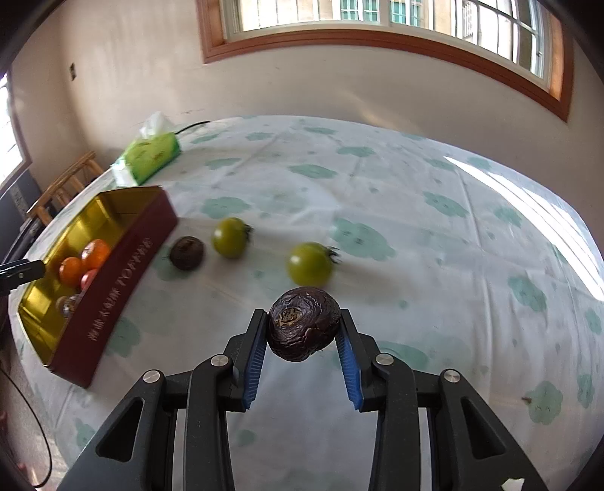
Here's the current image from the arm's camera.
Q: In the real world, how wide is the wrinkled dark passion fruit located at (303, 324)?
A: Something like 3.8 cm.
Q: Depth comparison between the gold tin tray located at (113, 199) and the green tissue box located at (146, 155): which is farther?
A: That's the green tissue box.
